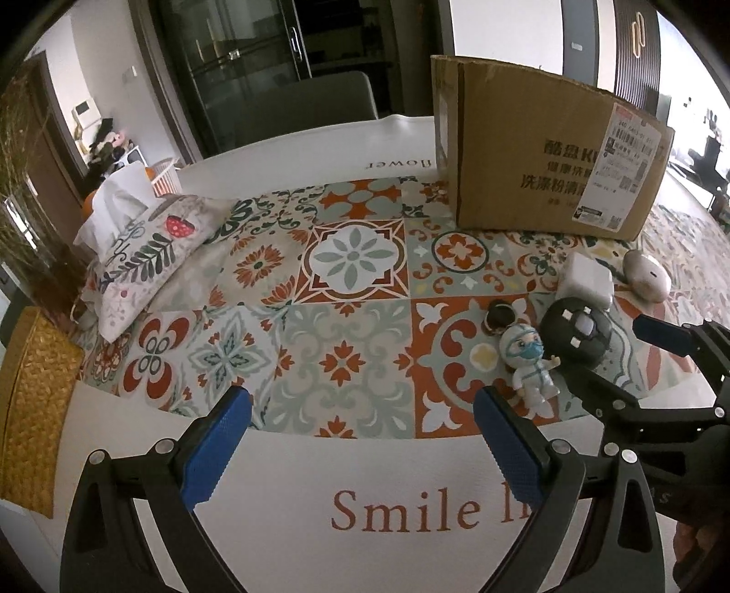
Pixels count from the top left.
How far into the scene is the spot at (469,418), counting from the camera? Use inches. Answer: The depth is 5.8 in.
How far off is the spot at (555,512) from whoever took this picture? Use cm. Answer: About 4.0 cm from the camera.
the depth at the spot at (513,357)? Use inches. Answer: The depth is 5.7 in.
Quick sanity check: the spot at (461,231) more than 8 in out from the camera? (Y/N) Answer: Y
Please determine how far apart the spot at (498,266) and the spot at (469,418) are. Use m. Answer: It's about 0.127 m.
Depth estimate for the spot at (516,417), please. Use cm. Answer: I'd say 8.1 cm.
